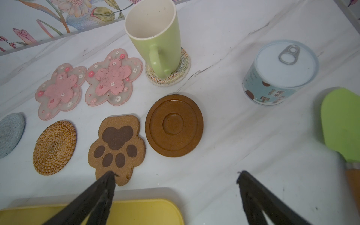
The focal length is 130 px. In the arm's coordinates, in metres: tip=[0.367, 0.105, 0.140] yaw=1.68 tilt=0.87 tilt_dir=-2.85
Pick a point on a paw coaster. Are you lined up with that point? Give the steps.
Paw coaster: pixel (116, 148)
Spot straight below the gripper: (190, 167)
Offset right in the image ≈ -0.137 m
Offset up in the image ≈ 0.032 m
Image right, in the arm's axes = (cos(yaw), sin(yaw)) = (cos(1.68), sin(1.68)) = (-0.109, 0.994)
Image up, in the arm's axes = (-sin(yaw), cos(yaw)) = (-0.994, -0.109)
Move = offset right · image right + offset up · image up = -0.137 · (-0.109, 0.994) + 0.032 · (-0.994, -0.109) = (-0.017, -0.140) m
Target = tip + move = (0.367, 0.105) + (-0.017, -0.140) = (0.350, -0.035) m
Distance to move = √((-0.017)² + (-0.140)²) = 0.141 m
Lined up (within 0.02 m)? 0.141 ≥ 0.02, so no
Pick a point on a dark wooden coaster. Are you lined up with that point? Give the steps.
Dark wooden coaster: pixel (174, 125)
Spot straight below the gripper: (190, 167)
Offset right in the image ≈ -0.025 m
Offset up in the image ≈ 0.067 m
Image right, in the arm's axes = (cos(yaw), sin(yaw)) = (cos(1.68), sin(1.68)) = (-0.109, 0.994)
Image up, in the arm's axes = (-sin(yaw), cos(yaw)) = (-0.994, -0.109)
Move = offset right · image right + offset up · image up = -0.025 · (-0.109, 0.994) + 0.067 · (-0.994, -0.109) = (-0.064, -0.032) m
Target = tip + move = (0.367, 0.105) + (-0.064, -0.032) = (0.303, 0.073) m
Distance to move = √((-0.064)² + (-0.032)²) = 0.072 m
Lined up (within 0.02 m)? 0.072 ≥ 0.02, so no
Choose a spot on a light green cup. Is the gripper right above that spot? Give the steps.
Light green cup: pixel (156, 37)
Spot straight below the gripper: (190, 167)
Offset right in the image ≈ -0.028 m
Offset up in the image ≈ 0.158 m
Image right, in the arm's axes = (cos(yaw), sin(yaw)) = (cos(1.68), sin(1.68)) = (-0.109, 0.994)
Image up, in the arm's axes = (-sin(yaw), cos(yaw)) = (-0.994, -0.109)
Move = offset right · image right + offset up · image up = -0.028 · (-0.109, 0.994) + 0.158 · (-0.994, -0.109) = (-0.154, -0.045) m
Target = tip + move = (0.367, 0.105) + (-0.154, -0.045) = (0.213, 0.060) m
Distance to move = √((-0.154)² + (-0.045)²) = 0.160 m
Lined up (within 0.02 m)? 0.160 ≥ 0.02, so no
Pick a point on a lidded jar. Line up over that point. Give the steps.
Lidded jar: pixel (280, 71)
Spot straight below the gripper: (190, 167)
Offset right in the image ≈ 0.135 m
Offset up in the image ≈ 0.115 m
Image right, in the arm's axes = (cos(yaw), sin(yaw)) = (cos(1.68), sin(1.68)) = (-0.109, 0.994)
Image up, in the arm's axes = (-sin(yaw), cos(yaw)) = (-0.994, -0.109)
Move = offset right · image right + offset up · image up = 0.135 · (-0.109, 0.994) + 0.115 · (-0.994, -0.109) = (-0.129, 0.122) m
Target = tip + move = (0.367, 0.105) + (-0.129, 0.122) = (0.238, 0.227) m
Distance to move = √((-0.129)² + 0.122²) = 0.178 m
Lined up before the move (within 0.02 m)? 0.178 ≥ 0.02, so no
